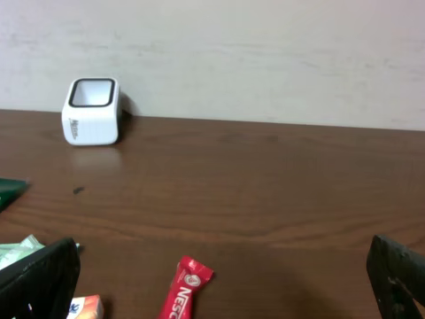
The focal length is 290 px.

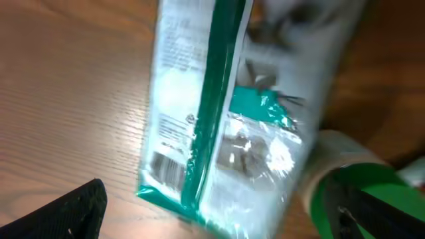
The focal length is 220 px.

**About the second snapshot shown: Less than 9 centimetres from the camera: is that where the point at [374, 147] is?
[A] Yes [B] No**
B

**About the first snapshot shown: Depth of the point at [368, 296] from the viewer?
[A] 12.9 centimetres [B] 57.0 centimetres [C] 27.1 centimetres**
C

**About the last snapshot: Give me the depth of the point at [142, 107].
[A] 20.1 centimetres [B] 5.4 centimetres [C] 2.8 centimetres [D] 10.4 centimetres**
A

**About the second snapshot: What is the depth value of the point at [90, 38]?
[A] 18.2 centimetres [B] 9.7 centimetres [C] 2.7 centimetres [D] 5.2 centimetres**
A

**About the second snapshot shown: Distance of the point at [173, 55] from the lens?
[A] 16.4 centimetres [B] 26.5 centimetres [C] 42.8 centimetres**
A

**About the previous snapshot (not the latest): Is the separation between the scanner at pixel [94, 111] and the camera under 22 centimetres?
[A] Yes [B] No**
B

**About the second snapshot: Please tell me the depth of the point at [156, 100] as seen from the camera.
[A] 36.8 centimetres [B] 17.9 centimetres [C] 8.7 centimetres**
B

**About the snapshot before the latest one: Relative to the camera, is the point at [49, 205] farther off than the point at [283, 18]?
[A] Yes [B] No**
B

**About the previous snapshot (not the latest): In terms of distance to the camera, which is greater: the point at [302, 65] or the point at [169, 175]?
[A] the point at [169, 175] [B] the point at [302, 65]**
B

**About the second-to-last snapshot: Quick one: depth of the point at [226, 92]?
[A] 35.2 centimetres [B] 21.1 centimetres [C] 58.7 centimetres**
C

